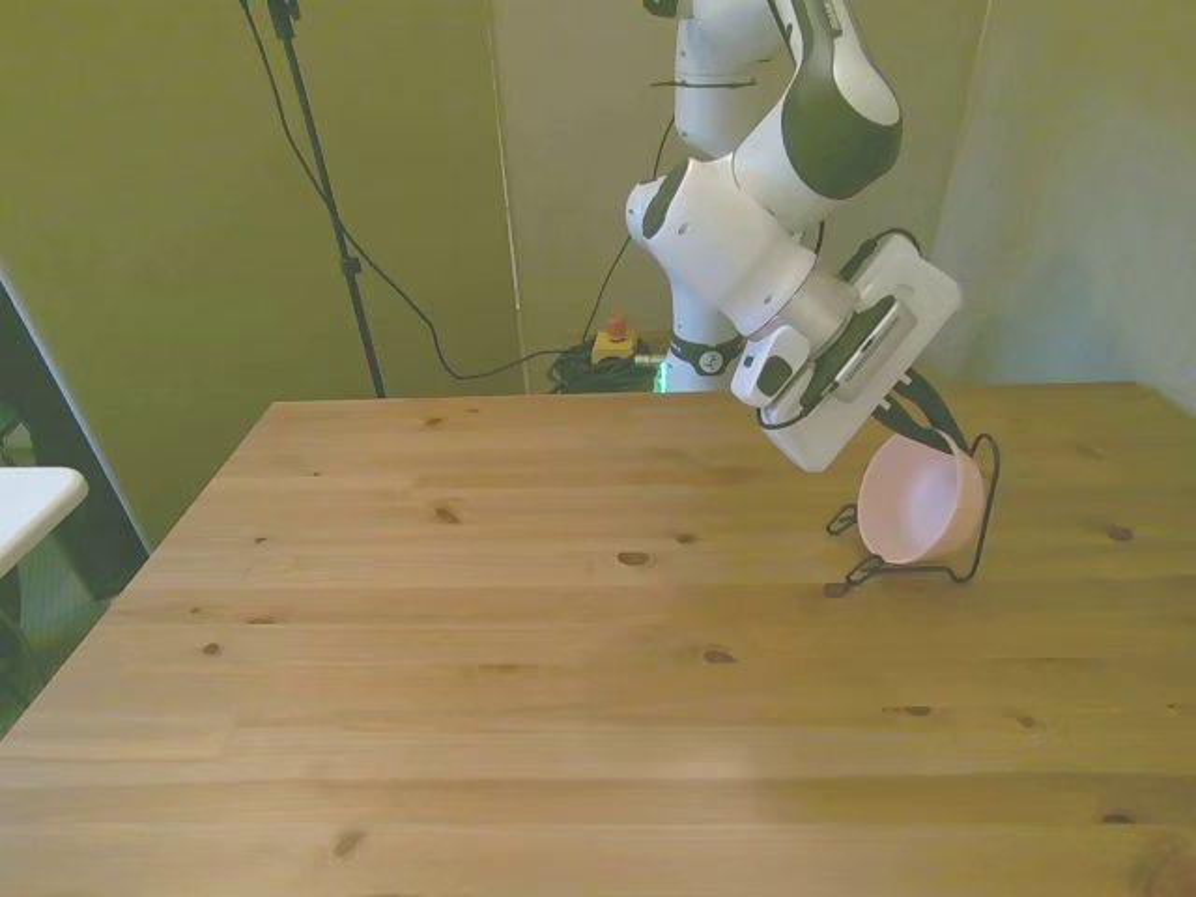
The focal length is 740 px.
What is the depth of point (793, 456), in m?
0.621
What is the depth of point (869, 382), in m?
0.617
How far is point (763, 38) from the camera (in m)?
0.688
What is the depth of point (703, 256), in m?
0.571
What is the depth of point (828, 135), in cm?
53.4
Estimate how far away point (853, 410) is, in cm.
62.0
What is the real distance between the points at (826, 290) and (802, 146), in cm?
10.8
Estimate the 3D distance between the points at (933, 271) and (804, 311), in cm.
12.2
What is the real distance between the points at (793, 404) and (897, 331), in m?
0.105
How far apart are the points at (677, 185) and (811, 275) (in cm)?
12.6
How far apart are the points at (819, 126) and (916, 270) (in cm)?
14.9
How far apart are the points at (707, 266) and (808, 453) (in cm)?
17.9
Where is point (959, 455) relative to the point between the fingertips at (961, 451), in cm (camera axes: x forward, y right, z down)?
-1.1, -0.7, 0.3
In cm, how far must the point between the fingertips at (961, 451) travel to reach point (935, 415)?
4.8
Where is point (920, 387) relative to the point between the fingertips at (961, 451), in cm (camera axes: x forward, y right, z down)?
-2.4, -4.7, -5.4
